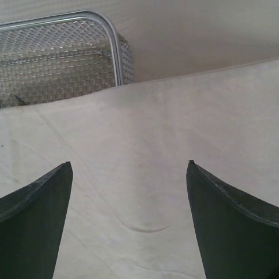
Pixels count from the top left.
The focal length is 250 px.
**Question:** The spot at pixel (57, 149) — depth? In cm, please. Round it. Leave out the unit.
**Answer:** 24

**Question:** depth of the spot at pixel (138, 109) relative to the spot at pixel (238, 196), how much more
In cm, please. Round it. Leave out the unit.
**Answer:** 9

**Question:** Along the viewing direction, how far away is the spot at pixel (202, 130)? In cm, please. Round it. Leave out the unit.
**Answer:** 21

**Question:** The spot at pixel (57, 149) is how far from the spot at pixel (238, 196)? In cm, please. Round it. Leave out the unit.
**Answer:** 18

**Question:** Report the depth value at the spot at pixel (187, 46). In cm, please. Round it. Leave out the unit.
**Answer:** 23

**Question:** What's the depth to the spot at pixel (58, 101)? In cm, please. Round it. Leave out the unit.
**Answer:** 23

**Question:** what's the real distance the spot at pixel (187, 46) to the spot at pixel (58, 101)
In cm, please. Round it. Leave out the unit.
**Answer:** 13

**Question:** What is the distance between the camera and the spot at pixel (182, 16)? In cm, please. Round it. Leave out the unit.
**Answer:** 22

